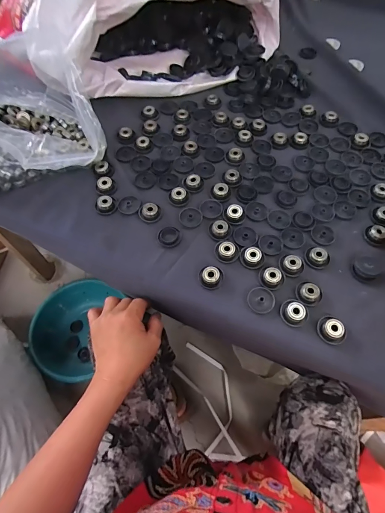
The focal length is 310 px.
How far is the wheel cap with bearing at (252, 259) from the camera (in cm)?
42.1
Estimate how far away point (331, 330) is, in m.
0.368
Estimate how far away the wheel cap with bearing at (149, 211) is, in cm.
45.8
